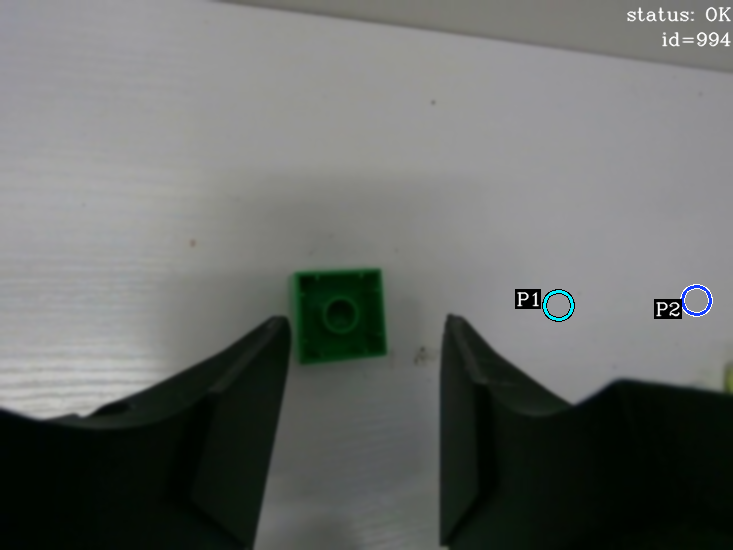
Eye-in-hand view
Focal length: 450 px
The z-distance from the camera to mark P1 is 21 cm.
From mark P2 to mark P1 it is 9 cm.
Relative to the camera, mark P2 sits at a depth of 24 cm.
